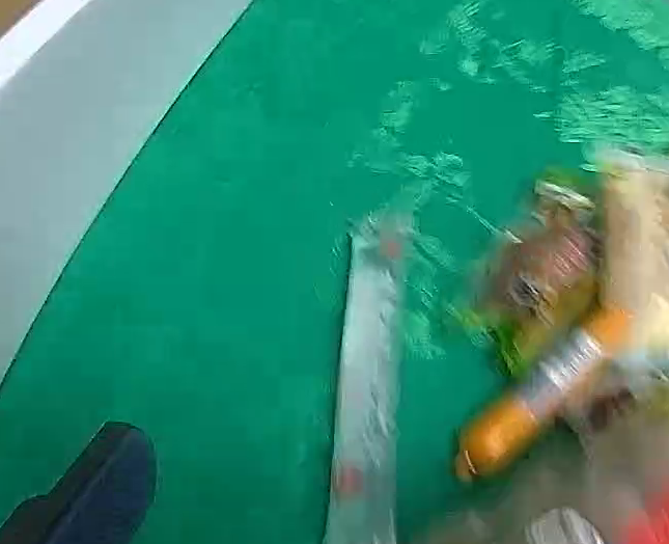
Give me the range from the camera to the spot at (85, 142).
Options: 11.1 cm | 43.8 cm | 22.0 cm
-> 22.0 cm
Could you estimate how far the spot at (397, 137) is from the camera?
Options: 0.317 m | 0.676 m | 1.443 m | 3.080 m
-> 0.317 m
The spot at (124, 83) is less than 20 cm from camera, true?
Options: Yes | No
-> No
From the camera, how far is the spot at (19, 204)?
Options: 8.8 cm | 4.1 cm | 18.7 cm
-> 18.7 cm
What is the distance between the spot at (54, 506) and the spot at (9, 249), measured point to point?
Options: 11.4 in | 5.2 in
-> 5.2 in
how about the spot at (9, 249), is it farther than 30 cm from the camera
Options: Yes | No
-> No
